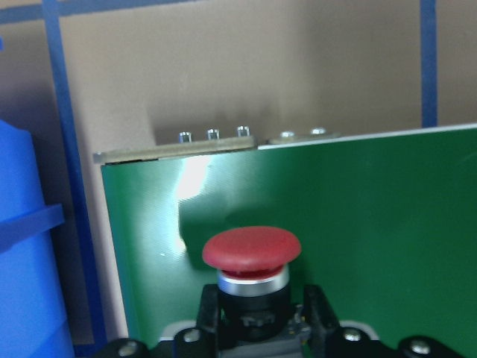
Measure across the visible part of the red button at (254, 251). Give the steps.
Real size ~ 4.2 cm
Edge pixels: (202, 256), (300, 247)
Size in pixels = sqrt((300 - 202)**2 + (256 - 247)**2) = 98 px
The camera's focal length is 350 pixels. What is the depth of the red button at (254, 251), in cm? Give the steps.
Distance from the camera = focal length * real size / size in pixels = 350 * 4.2 / 98 = 15.0 cm
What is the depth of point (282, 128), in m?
0.230
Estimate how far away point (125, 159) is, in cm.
16.5
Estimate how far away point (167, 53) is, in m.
0.226
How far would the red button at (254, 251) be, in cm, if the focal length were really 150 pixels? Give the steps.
Distance from the camera = focal length * real size / size in pixels = 150 * 4.2 / 98 = 6.4 cm
